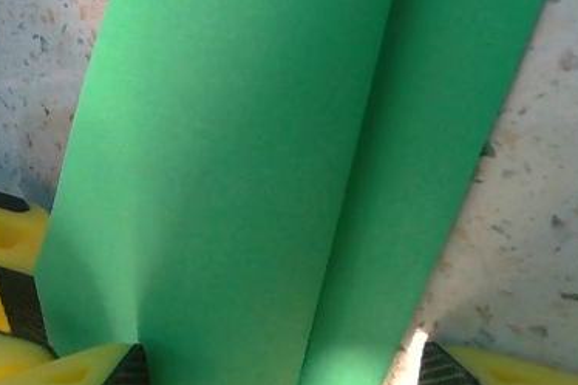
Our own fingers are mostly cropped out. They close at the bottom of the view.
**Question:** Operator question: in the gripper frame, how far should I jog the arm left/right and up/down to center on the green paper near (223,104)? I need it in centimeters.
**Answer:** 0.9 cm to the left and 4.1 cm up

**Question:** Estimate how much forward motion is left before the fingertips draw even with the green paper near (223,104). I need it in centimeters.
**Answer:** about 0.8 cm

